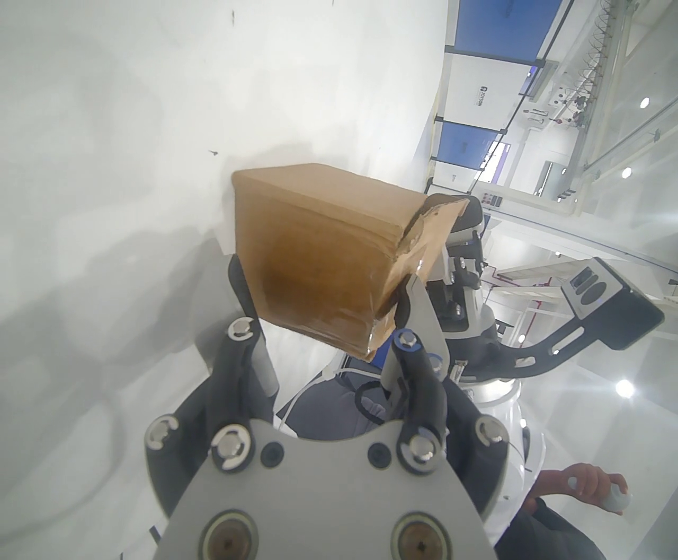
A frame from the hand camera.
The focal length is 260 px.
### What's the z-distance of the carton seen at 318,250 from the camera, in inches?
4.4 in, roughly.

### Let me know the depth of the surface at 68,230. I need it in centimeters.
6.7 cm.

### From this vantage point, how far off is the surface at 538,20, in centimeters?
It's about 219.4 cm away.

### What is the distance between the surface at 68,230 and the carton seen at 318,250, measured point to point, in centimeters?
Roughly 8.2 cm.

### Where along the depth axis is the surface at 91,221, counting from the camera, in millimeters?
Somewhere near 72 mm.

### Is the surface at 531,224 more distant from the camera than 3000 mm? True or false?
true

